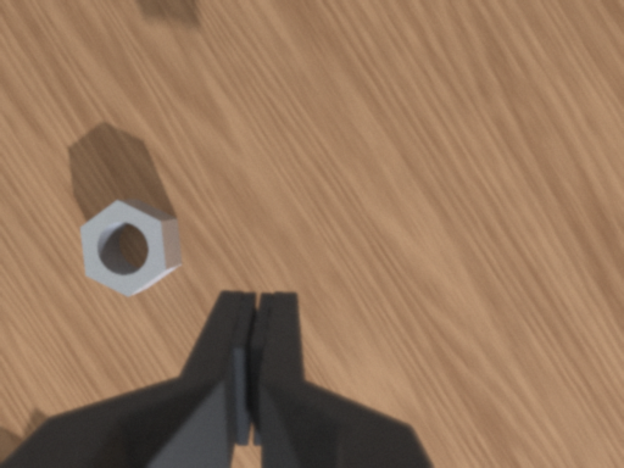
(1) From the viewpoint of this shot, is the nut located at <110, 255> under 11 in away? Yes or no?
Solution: yes
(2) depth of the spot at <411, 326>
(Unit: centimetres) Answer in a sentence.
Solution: The range from the camera to the spot at <411, 326> is 15.5 cm.
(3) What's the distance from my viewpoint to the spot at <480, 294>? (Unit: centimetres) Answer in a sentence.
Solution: The spot at <480, 294> sits 15.2 cm from the camera.
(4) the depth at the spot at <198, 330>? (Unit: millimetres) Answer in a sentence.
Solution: The z-distance from the camera to the spot at <198, 330> is 162 mm.
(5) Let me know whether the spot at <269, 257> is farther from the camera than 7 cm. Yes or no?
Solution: yes
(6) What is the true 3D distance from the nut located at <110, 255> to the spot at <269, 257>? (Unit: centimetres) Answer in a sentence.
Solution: The nut located at <110, 255> and the spot at <269, 257> sit about 5.1 cm from each other.
